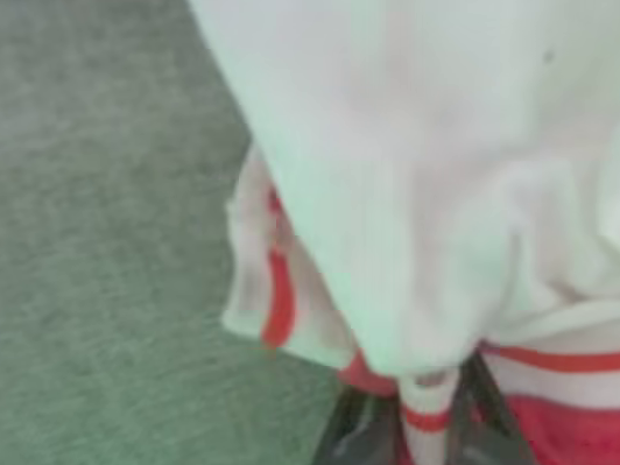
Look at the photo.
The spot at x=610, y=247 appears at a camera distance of 2.9 inches.
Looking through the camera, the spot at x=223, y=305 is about 3.4 inches away.
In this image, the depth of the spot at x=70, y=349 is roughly 3.6 inches.
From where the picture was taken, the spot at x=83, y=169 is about 3.5 inches away.
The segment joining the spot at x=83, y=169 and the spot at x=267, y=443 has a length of 1.9 inches.
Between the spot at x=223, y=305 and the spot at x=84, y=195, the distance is 1.0 inches.
